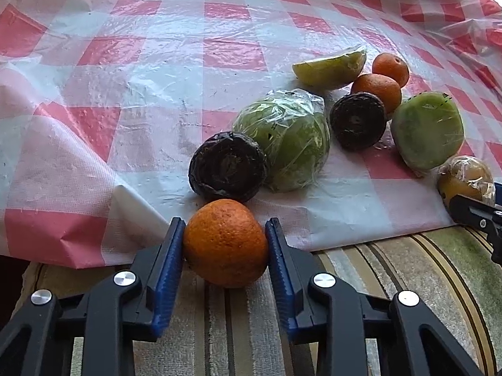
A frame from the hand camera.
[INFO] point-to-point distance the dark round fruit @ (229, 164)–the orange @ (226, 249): 0.048 meters
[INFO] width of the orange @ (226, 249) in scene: 0.032 meters
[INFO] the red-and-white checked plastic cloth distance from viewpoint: 0.263 meters
